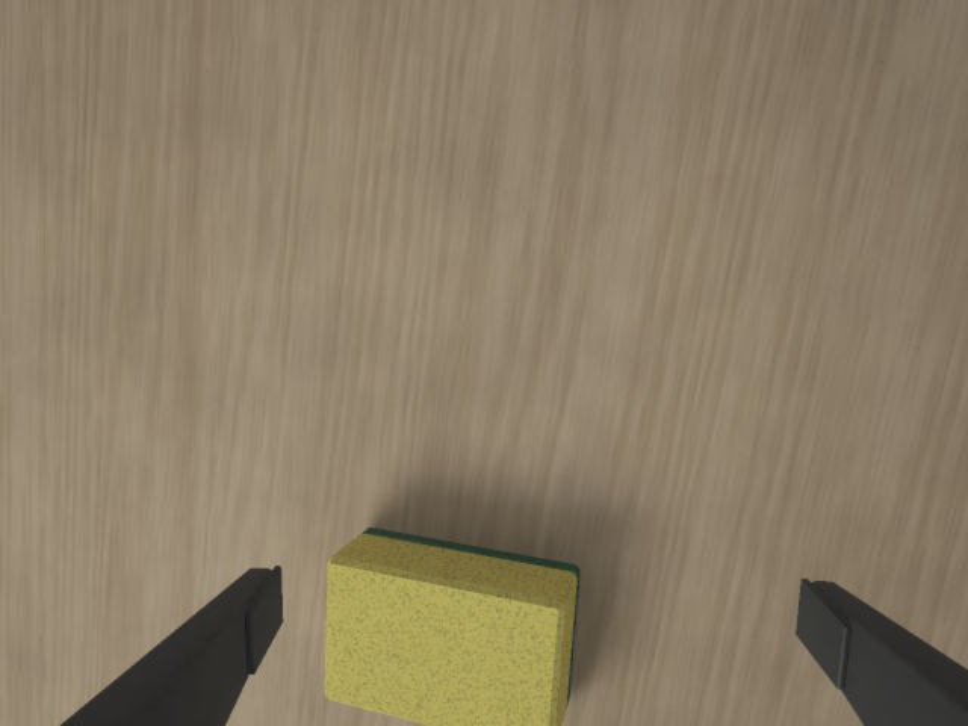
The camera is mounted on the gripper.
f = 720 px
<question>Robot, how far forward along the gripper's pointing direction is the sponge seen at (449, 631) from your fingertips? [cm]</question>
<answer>Roughly 10.9 centimeters.</answer>
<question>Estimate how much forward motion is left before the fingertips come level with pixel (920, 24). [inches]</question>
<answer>4.3 inches from the fingertips.</answer>
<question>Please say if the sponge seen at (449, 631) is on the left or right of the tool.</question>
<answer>Easy: left.</answer>
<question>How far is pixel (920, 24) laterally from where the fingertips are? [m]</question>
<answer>About 0.120 meters right, I think.</answer>
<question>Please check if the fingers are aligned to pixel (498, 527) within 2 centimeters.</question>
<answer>nope</answer>
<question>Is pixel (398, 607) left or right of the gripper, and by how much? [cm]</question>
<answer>Should be 4.2 centimeters left.</answer>
